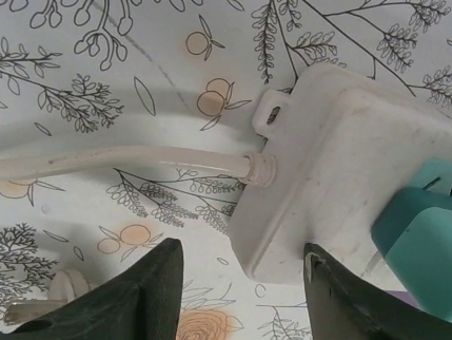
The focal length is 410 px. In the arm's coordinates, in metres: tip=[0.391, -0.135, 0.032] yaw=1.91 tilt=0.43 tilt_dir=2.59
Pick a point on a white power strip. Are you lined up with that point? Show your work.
White power strip: at (349, 140)
Where the gripper would land: (241, 248)
Offset right in the image ≈ 0.031 m
Offset up in the image ≈ 0.043 m
Image right, in the arm's axes = (cos(yaw), sin(yaw)) = (cos(1.91), sin(1.91)) = (-0.333, 0.943)
Image up, in the arm's axes = (-sin(yaw), cos(yaw)) = (-0.943, -0.333)
Move = offset right · image right + offset up · image up = 0.031 · (-0.333, 0.943) + 0.043 · (-0.943, -0.333) = (-0.051, 0.015) m
Target = tip + move = (0.391, -0.135) + (-0.051, 0.015) = (0.340, -0.120) m
Length of the move = √((-0.051)² + 0.015²) = 0.053 m
Lined up (within 0.02 m)? 0.053 ≥ 0.02, so no
